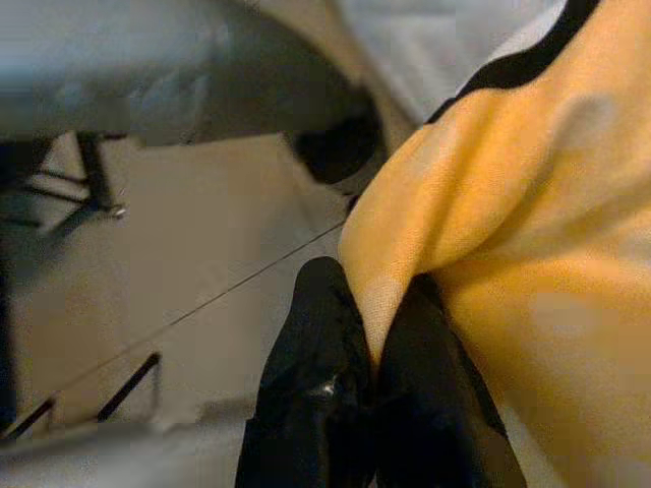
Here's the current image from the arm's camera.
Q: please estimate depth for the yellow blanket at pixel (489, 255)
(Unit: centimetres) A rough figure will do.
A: The camera is 8 centimetres from the yellow blanket at pixel (489, 255).
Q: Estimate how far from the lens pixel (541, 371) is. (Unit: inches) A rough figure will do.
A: 3 inches, roughly.
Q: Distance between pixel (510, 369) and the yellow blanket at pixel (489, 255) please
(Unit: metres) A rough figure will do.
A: 0.02 metres
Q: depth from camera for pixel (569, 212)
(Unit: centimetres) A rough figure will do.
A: 7 centimetres, roughly.
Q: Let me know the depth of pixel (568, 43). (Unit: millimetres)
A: Estimated at 66 millimetres.
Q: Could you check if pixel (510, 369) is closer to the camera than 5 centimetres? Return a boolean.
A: False
